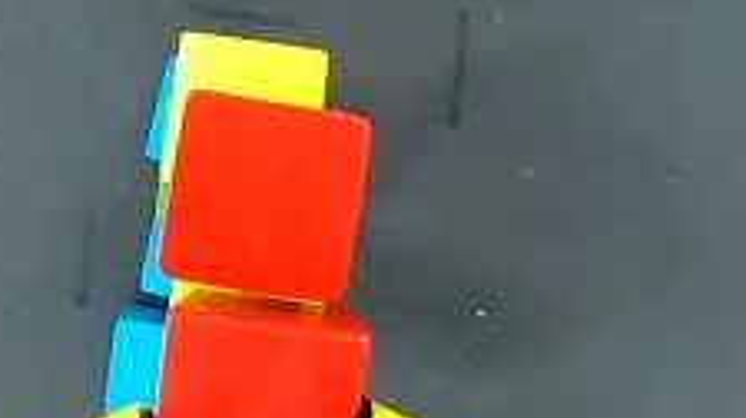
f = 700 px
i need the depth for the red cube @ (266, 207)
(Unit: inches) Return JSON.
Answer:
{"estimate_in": 4.2}
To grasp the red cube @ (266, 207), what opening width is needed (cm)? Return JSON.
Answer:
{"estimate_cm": 2.8}
